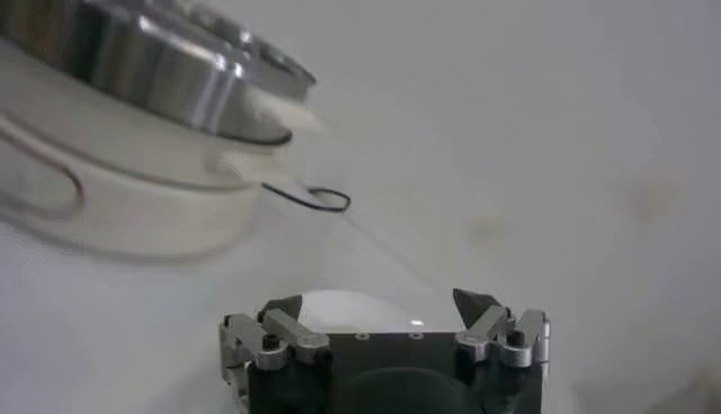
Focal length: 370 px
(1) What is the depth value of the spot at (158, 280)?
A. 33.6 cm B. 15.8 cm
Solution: A
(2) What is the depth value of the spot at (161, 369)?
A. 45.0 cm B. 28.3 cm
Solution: B
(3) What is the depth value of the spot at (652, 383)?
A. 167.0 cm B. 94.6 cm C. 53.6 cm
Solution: C
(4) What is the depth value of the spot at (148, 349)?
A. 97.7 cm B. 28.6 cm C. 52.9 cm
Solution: B
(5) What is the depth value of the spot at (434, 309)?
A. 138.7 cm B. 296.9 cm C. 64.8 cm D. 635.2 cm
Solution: C
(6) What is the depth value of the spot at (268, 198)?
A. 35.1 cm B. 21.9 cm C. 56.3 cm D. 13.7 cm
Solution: C
